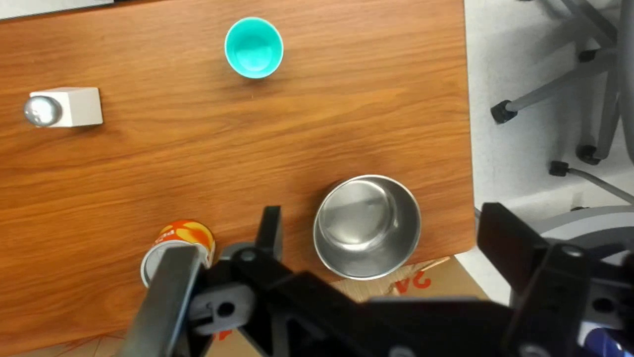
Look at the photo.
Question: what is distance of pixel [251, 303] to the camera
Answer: 11 centimeters

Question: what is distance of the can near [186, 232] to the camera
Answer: 37 centimeters

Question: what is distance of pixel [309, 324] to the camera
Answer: 8 centimeters

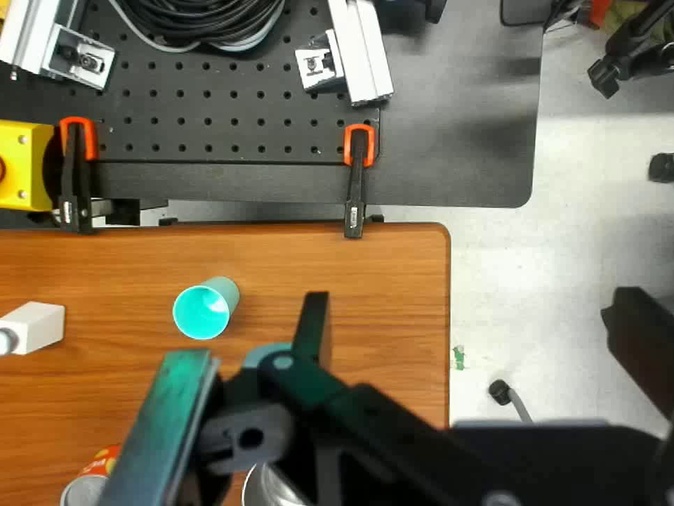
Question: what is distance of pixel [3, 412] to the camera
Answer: 56 centimeters

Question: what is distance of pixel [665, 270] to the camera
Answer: 124 centimeters

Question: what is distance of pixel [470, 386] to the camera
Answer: 133 centimeters

